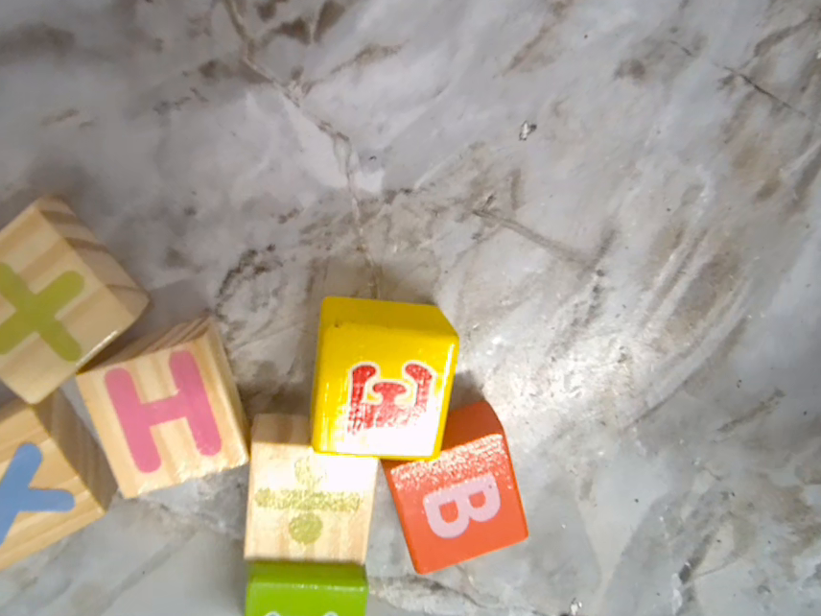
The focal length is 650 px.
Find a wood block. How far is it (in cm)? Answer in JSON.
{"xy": [159, 393], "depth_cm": 13.7}
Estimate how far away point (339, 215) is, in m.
0.145
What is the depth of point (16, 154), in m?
0.135
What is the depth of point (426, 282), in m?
0.152
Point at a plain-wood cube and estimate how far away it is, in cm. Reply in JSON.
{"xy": [18, 477], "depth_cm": 14.0}
